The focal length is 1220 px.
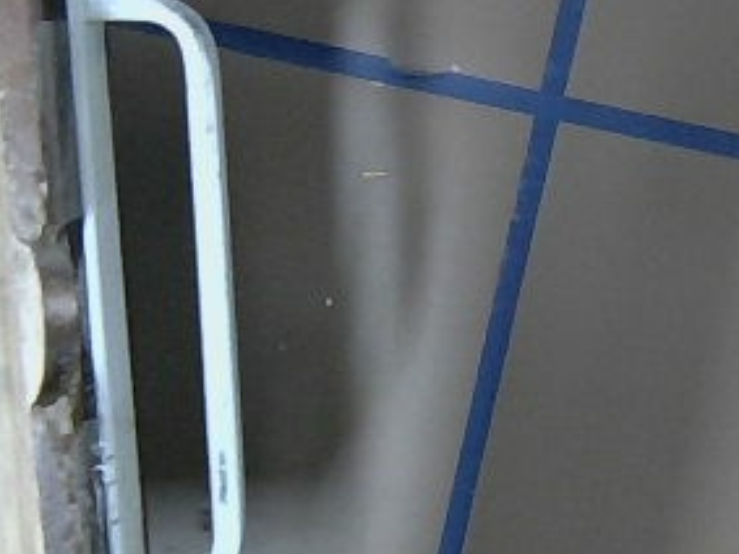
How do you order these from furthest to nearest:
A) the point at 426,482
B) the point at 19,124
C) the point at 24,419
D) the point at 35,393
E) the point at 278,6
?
the point at 426,482 → the point at 278,6 → the point at 24,419 → the point at 35,393 → the point at 19,124

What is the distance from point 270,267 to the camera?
1.606ft

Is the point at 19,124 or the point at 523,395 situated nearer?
the point at 19,124

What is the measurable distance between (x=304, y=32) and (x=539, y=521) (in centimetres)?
21.7

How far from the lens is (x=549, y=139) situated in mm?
470

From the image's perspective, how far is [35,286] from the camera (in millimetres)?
324

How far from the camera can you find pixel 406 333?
49.0 cm

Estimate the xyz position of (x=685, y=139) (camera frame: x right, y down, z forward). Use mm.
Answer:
(122, -54, 466)

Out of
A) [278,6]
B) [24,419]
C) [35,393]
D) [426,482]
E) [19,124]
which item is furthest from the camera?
[426,482]

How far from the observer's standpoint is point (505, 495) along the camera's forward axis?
50.1cm

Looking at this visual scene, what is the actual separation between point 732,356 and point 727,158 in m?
0.081

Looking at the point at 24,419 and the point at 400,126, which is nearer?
the point at 24,419

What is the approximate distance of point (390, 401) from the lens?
1.629ft

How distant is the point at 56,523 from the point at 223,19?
0.728 feet

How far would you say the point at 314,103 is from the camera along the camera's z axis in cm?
47.5

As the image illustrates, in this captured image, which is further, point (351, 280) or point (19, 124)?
point (351, 280)

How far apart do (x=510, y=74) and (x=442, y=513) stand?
0.181m

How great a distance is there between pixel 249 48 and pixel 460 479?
0.189 meters

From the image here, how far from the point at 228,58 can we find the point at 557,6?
0.411 ft

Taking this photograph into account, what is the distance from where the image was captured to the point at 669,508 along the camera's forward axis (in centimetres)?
49.7

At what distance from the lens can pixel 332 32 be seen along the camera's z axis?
46.9cm

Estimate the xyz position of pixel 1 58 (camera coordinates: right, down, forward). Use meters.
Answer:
(-0.083, -0.050, 0.297)

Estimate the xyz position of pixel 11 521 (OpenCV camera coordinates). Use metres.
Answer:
(-0.106, 0.073, 0.385)
